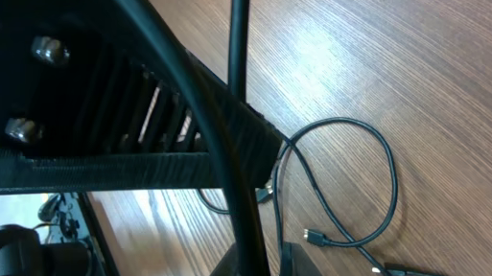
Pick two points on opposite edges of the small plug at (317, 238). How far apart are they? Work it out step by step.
Physical size ≈ 2.6 cm
Opposite edges: (304, 234), (327, 241)
Size in the image = √((327 - 304)² + (241 - 234)²) = 24 px
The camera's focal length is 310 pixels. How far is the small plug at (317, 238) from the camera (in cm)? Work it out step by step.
Distance = focal length · physical size / size in the image = 310 · 2.6 / 24 = 33.6 cm
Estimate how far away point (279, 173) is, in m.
0.391
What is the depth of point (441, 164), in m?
0.322
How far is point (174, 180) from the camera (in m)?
0.083
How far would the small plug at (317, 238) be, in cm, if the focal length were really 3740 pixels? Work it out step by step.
Distance = focal length · physical size / size in the image = 3740 · 2.6 / 24 = 405.2 cm
